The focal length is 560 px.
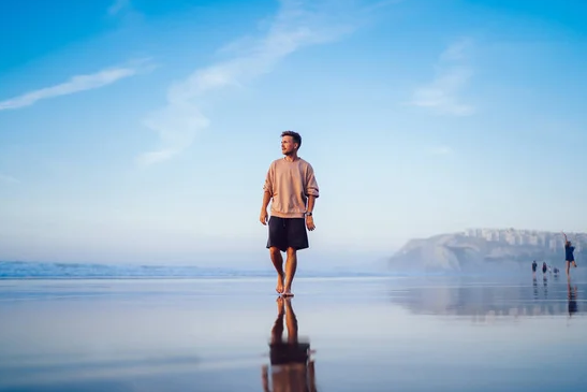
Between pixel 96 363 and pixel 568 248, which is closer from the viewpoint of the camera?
pixel 96 363

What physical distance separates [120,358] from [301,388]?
1.01 metres

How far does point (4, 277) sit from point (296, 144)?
15983mm

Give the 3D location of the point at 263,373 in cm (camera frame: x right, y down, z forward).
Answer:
(-11, 64, 199)

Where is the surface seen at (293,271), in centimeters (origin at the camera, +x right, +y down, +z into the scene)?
(0, 92, 681)

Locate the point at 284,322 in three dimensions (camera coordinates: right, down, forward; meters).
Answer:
(-0.06, 0.86, 3.78)

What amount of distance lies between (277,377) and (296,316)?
7.79 ft

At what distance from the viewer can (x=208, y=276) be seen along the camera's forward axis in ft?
85.3

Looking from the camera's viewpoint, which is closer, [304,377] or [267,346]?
[304,377]

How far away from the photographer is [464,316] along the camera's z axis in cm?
413

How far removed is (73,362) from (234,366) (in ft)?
2.30

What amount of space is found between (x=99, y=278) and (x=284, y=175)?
49.2ft

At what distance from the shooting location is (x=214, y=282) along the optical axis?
14291 millimetres

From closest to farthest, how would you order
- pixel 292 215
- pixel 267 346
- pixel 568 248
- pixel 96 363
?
pixel 96 363, pixel 267 346, pixel 292 215, pixel 568 248

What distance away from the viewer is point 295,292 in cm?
823

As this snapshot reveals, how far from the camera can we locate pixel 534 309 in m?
4.71

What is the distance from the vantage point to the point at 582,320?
12.4 feet

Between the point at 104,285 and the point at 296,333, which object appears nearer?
the point at 296,333

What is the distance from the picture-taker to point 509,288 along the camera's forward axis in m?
9.54

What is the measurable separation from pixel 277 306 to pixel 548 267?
3727cm

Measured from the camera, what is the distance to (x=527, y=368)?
2032 millimetres

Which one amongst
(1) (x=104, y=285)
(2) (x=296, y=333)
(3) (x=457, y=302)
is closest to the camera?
(2) (x=296, y=333)

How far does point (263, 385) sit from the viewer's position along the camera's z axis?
1.78 m
